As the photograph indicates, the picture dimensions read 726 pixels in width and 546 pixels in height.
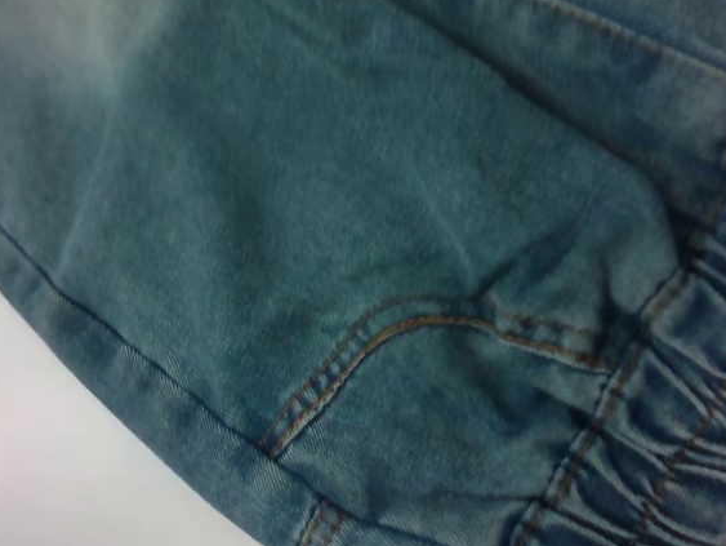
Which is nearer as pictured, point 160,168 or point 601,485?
point 601,485

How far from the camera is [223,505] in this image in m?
0.253

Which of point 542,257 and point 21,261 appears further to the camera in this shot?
point 21,261

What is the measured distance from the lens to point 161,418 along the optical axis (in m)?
0.270

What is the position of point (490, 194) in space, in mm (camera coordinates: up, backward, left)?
(23, -226, -37)

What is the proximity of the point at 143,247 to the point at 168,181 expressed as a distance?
0.084 feet

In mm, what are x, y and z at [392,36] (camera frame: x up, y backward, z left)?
(74, -249, -9)

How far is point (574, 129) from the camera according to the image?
0.223 metres

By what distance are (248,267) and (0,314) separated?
0.376ft

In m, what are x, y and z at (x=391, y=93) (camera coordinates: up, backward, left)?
(0.057, -0.250, -0.009)

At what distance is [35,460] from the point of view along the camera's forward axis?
29.1 centimetres

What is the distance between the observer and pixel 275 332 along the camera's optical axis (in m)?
0.258

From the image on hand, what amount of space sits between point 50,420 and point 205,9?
162 millimetres

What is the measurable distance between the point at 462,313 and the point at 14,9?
238 mm

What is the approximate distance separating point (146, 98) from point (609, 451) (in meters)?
0.204

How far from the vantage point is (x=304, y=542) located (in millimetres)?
240

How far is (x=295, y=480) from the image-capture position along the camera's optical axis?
24.6 cm

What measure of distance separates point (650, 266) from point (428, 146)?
2.89 inches

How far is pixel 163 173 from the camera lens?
28.6cm

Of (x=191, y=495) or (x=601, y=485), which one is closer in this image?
(x=601, y=485)

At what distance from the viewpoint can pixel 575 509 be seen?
0.213 meters
